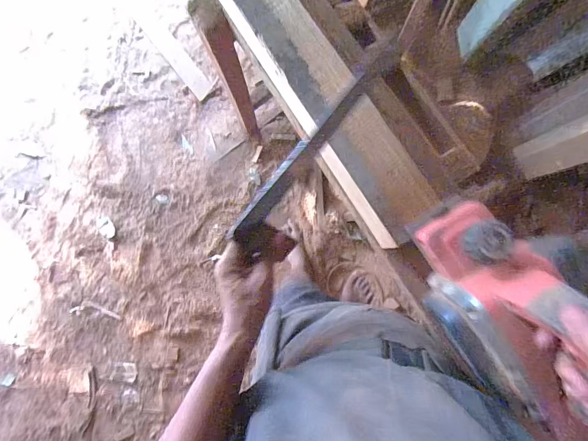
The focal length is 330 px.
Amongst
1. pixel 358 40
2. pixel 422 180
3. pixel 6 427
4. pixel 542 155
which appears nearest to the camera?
pixel 422 180

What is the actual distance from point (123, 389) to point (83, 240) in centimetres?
59.6

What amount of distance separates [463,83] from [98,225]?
145.5 centimetres

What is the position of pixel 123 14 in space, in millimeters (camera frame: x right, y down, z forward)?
(-699, -843, 1355)

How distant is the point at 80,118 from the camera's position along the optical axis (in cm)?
135.1

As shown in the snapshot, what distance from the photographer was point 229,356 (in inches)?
14.86

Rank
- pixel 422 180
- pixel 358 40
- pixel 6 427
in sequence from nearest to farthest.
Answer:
pixel 422 180 → pixel 358 40 → pixel 6 427

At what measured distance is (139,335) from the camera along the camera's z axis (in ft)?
4.203

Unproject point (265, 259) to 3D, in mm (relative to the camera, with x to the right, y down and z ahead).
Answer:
(-35, 47, 410)

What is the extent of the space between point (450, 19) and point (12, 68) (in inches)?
66.14

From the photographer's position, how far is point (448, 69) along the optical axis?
112.1cm

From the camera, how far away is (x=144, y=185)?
130.5 centimetres

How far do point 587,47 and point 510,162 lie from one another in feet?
1.143

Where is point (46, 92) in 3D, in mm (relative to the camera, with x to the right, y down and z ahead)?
(-1008, -520, 1348)

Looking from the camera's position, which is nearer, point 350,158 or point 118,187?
point 350,158

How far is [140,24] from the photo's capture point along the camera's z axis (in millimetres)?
1335

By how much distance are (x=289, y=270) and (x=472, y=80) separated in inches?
35.35

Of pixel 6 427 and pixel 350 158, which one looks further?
pixel 6 427

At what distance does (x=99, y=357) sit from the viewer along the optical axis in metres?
1.284

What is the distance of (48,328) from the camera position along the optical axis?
1.290m

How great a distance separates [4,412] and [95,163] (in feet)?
3.327

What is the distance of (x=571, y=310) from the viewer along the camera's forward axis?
0.246 metres
